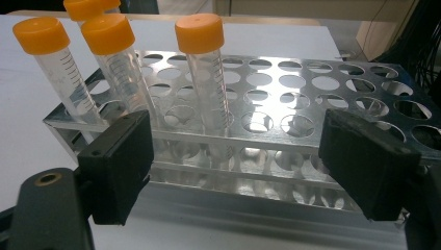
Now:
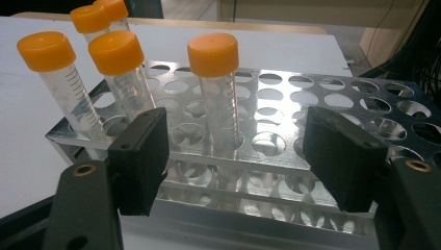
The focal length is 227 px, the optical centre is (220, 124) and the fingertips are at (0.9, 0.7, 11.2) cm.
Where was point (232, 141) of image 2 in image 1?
[222, 119]
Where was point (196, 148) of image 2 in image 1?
[187, 127]
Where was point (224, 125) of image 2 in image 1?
[213, 103]
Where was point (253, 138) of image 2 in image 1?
[242, 117]
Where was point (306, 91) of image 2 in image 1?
[295, 74]
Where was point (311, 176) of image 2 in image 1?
[302, 151]
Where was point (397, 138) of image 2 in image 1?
[381, 115]
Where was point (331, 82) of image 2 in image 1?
[320, 67]
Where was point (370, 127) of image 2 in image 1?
[356, 106]
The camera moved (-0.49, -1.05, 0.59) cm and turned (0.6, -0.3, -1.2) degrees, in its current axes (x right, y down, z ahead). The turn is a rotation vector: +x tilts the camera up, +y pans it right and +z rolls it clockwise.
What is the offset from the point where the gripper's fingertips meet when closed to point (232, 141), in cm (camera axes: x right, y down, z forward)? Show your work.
Match in image 1: (222, 119)
Lens distortion: small
Corrected for the turn = (222, 119) rotated by (-0.6, 0.3, 1.2) degrees = (223, 121)
Disparity in y = 121 - 141 = -20 px
Pixels from centre = 121 - 124 = -3 px
Depth = (focal length * move down - pixels from centre * move ahead) / disparity = (227 * (-1.05) - (-3) * 0.59) / (-20) = (-238.35 - (-1.77)) / (-20) = -236.58 / (-20) = 11.8 cm
Right of the camera = (x - centre x) * depth / focal length = (232 - 220) * 11.8 / 227 = 0.6 cm
Down from the camera = (y - centre y) * depth / focal length = (141 - 124) * 11.8 / 227 = 0.9 cm
From the fingertips = (right, down, depth) - fingertips = (0.6, 0.9, 11.8) - (0.9, 0.7, 11.2) = (-0.3, 0.2, 0.6) cm
Between the fingers? yes
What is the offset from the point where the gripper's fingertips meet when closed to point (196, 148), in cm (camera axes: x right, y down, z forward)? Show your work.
Match in image 1: (187, 127)
Lens distortion: small
Corrected for the turn = (187, 127) rotated by (-0.6, 0.3, 1.2) degrees = (188, 129)
Disparity in y = 129 - 148 = -19 px
Pixels from centre = 129 - 124 = 5 px
Depth = (focal length * move down - pixels from centre * move ahead) / disparity = (227 * (-1.05) - 5 * 0.59) / (-19) = (-238.35 - 2.95) / (-19) = -241.3 / (-19) = 12.7 cm
Right of the camera = (x - centre x) * depth / focal length = (196 - 220) * 12.7 / 227 = -1.3 cm
Down from the camera = (y - centre y) * depth / focal length = (148 - 124) * 12.7 / 227 = 1.3 cm
From the fingertips = (right, down, depth) - fingertips = (-1.3, 1.3, 12.7) - (0.9, 0.7, 11.2) = (-2.2, 0.6, 1.5) cm
Between the fingers? maybe
